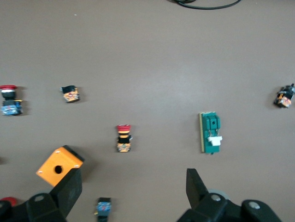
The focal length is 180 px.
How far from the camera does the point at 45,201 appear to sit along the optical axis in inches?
4.05

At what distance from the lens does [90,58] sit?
507 mm

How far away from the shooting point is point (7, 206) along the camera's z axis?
0.10 m

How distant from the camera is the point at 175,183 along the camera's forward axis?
53.8cm

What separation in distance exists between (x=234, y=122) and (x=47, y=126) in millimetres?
557

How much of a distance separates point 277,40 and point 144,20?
43.7 cm

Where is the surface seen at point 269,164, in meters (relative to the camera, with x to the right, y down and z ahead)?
(0.392, 0.167, 0.574)

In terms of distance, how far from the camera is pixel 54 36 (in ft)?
1.62

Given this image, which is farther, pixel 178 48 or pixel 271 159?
pixel 271 159

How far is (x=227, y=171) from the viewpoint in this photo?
0.56m

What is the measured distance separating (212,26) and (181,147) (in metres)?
0.38

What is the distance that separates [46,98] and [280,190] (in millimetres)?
776

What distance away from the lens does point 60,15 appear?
49.5cm

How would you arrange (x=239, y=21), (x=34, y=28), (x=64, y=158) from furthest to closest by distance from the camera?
(x=239, y=21) → (x=34, y=28) → (x=64, y=158)

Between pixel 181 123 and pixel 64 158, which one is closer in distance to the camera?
pixel 64 158

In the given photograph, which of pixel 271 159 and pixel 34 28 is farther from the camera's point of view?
pixel 271 159

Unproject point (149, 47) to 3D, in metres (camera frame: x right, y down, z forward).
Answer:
(0.001, -0.193, 0.526)

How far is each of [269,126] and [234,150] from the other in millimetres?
139

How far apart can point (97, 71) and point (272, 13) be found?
58.5cm

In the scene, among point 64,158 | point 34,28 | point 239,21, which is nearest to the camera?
point 64,158

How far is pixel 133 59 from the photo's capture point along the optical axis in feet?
1.71

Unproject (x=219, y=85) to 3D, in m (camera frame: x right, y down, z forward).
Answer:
(0.220, -0.086, 0.553)

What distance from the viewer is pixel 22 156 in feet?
1.60
